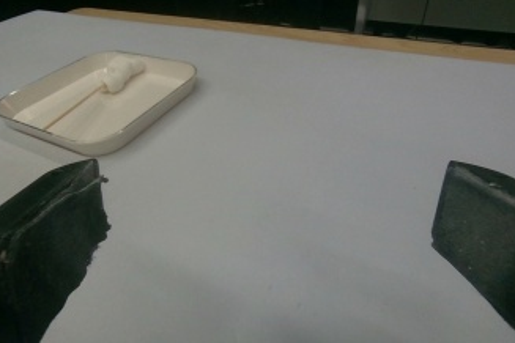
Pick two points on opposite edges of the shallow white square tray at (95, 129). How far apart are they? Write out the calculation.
True size ≈ 15.6 cm
Edges: (35, 135), (182, 63)
Size in pixels = √((182 − 35)² + (135 − 63)²) = 164 px
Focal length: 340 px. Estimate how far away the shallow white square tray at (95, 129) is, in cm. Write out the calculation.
Distance from the camera = focal length × true size / size in pixels = 340 × 15.6 / 164 = 32.3 cm
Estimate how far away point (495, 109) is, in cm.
27.9
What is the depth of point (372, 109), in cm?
29.3
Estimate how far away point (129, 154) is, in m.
0.267
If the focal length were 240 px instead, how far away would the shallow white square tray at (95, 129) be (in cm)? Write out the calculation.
Distance from the camera = focal length × true size / size in pixels = 240 × 15.6 / 164 = 22.8 cm
